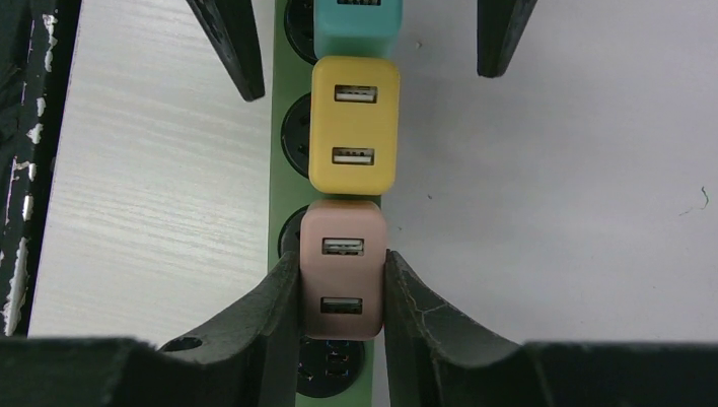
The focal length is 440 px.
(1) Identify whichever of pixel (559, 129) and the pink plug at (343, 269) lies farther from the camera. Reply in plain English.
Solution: Of pixel (559, 129) and the pink plug at (343, 269), the camera is farther from pixel (559, 129).
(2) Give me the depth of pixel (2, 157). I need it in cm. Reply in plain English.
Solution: The distance between the camera and pixel (2, 157) comes out to 19.2 cm.
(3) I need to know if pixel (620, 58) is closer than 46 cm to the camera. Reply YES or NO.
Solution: YES
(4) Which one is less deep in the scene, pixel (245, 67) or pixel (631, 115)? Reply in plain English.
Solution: For pixel (245, 67) versus pixel (631, 115), closer to the camera is pixel (245, 67).
